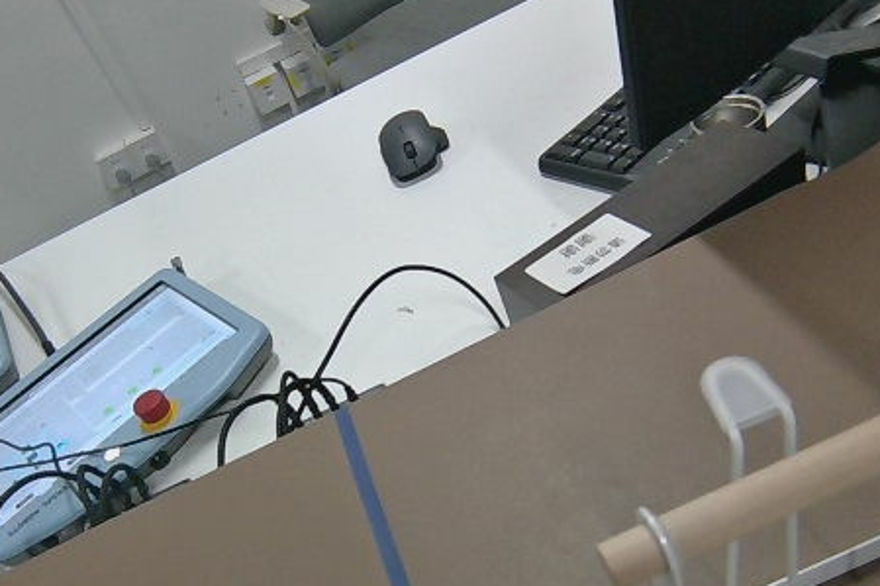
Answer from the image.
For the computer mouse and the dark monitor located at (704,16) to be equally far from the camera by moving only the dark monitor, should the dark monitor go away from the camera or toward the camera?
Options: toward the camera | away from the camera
away from the camera
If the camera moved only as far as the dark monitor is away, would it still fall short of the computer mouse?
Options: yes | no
yes
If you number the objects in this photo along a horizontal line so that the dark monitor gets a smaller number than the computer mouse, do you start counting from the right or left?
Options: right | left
right
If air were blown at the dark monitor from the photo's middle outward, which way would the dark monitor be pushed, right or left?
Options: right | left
right
